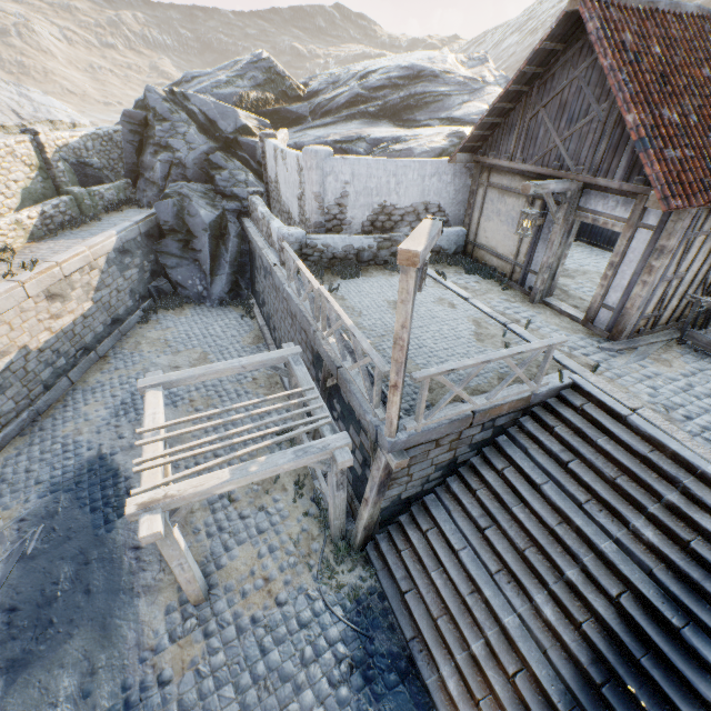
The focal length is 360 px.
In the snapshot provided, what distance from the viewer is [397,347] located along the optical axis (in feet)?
15.1

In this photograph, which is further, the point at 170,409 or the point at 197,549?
the point at 170,409

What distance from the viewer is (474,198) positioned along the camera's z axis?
35.9 feet

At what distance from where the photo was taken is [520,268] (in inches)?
392

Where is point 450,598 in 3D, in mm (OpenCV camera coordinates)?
(1616, 4129, 6047)

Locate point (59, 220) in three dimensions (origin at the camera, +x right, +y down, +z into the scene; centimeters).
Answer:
(-1150, -524, 1381)

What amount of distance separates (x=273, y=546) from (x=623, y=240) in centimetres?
963

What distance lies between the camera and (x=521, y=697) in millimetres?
4992

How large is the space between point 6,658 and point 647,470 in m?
10.8

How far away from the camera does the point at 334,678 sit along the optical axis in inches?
226

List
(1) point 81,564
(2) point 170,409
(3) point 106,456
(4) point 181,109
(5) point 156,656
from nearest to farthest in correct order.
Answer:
(5) point 156,656 < (1) point 81,564 < (3) point 106,456 < (2) point 170,409 < (4) point 181,109

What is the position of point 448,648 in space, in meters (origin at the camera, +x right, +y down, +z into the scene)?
(1.50, 4.73, 5.75)

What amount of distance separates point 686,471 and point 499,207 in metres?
7.74

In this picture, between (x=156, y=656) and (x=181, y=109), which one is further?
(x=181, y=109)

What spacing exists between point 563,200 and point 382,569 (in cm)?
875

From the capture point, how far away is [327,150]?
984 cm

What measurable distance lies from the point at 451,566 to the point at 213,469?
5941mm

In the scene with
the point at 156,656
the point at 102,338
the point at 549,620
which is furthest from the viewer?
the point at 102,338

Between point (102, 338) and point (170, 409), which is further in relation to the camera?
point (102, 338)

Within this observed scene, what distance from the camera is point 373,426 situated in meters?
5.80

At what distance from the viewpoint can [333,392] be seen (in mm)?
8000

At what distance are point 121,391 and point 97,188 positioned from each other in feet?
34.5

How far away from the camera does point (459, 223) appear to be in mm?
11914
